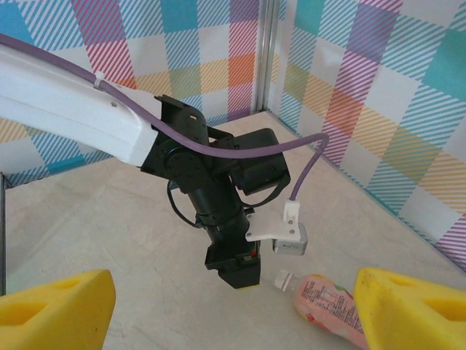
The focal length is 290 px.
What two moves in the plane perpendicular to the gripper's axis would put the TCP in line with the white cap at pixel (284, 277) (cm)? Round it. Right by 9 cm; down by 30 cm.
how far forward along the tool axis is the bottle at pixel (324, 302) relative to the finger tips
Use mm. 225 mm.
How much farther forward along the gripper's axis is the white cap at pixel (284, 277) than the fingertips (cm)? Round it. 30 cm.
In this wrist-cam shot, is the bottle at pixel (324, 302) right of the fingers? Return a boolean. True
